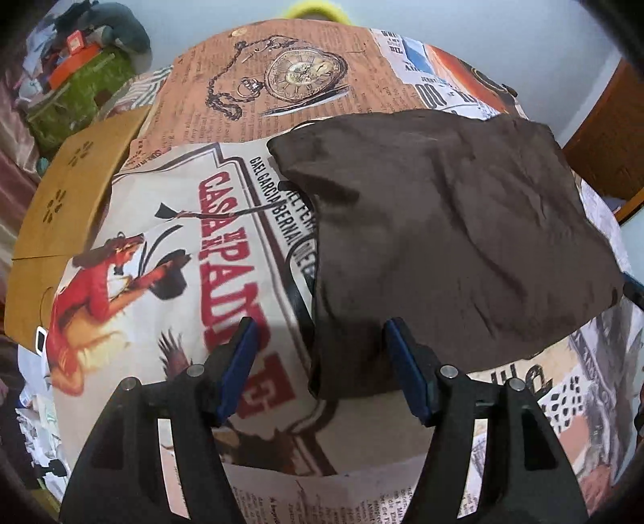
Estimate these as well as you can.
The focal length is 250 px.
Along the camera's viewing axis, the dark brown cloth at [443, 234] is 15 cm out.
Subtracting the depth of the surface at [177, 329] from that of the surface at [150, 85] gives 32 cm.
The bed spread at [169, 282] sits 16 cm from the camera.
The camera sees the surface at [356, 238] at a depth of 16 cm.
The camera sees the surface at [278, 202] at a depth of 22 cm.
